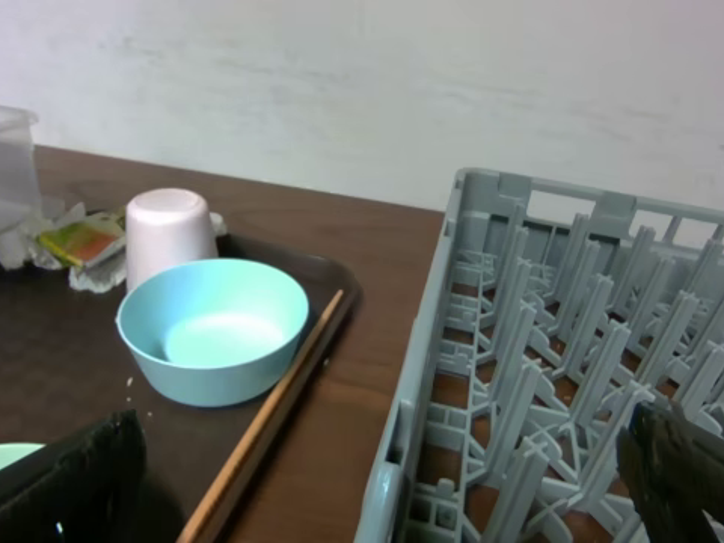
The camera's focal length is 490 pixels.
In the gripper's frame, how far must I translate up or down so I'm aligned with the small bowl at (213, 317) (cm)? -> 11.6 cm down
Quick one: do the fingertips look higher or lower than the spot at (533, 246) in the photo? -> Lower
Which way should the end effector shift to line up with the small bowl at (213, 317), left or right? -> Left
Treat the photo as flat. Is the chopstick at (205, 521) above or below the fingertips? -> Below
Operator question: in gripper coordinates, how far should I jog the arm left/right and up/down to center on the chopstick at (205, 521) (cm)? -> 8.3 cm to the left / 14.0 cm down
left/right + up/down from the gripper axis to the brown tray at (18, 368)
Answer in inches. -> 9.1 in to the left / 4.6 in down
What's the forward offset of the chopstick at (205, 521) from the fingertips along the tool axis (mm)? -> 93 mm
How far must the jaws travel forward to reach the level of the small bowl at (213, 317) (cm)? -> 25.0 cm
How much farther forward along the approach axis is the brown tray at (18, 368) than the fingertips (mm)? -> 185 mm
